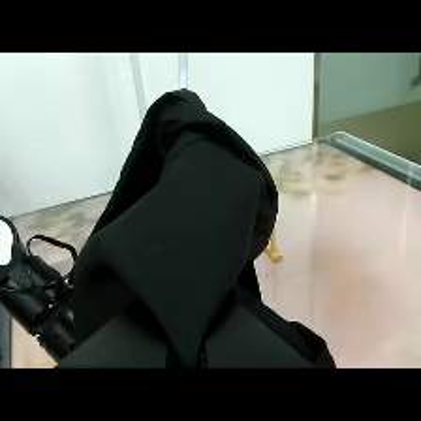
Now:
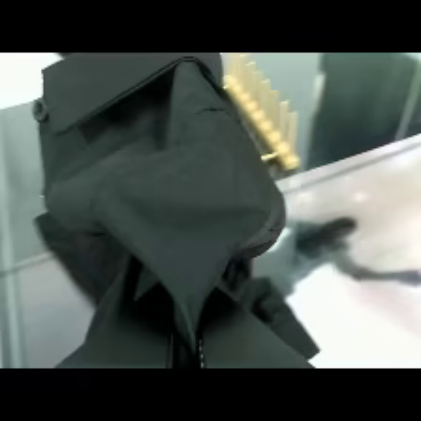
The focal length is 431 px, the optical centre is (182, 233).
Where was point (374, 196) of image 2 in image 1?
[356, 284]
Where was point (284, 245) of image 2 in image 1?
hidden
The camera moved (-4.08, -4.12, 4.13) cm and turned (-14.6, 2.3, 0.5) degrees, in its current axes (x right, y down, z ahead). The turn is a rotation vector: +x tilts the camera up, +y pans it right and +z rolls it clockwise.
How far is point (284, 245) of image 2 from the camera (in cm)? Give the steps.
In image 1: hidden, so can't triangulate
Depth ≈ 58.4 cm
